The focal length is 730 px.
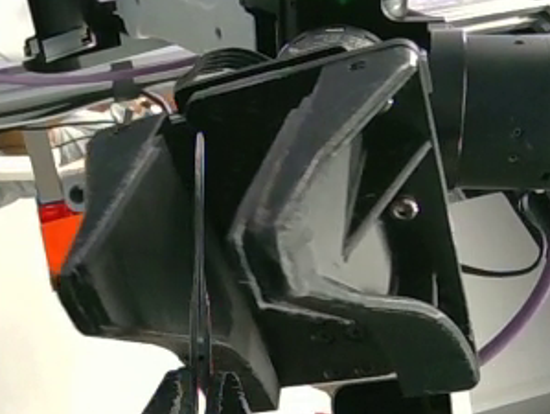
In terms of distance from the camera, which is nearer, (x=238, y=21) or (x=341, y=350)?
(x=341, y=350)

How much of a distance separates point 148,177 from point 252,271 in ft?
0.170

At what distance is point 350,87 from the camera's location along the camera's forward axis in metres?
0.163

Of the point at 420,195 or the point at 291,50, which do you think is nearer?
the point at 420,195

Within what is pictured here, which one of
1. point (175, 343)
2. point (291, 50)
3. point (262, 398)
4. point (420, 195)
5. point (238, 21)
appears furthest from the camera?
point (238, 21)

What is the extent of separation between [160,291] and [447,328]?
7.6cm

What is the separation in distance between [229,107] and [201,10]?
0.228 metres

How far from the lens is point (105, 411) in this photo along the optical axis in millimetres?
2205

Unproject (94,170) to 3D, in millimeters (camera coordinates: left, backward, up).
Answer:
(42, -168, 8)

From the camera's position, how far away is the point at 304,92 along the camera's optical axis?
0.601ft

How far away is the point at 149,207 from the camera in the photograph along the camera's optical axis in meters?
0.163

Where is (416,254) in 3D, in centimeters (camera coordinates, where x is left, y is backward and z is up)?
(-3.8, -19.7, -1.3)

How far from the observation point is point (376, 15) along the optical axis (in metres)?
0.310

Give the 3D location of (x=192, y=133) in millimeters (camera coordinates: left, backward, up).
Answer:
(22, -195, 19)

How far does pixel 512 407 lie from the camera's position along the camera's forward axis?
2418 millimetres

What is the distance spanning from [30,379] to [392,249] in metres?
2.254

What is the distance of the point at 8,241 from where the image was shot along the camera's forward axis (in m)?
2.501

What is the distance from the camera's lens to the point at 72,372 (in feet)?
7.421

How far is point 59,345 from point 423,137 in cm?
229.9

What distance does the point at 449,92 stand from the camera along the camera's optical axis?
0.265 metres

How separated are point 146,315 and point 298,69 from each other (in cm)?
7.3

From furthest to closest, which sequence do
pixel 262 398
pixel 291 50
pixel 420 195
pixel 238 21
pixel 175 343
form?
pixel 238 21, pixel 291 50, pixel 262 398, pixel 420 195, pixel 175 343
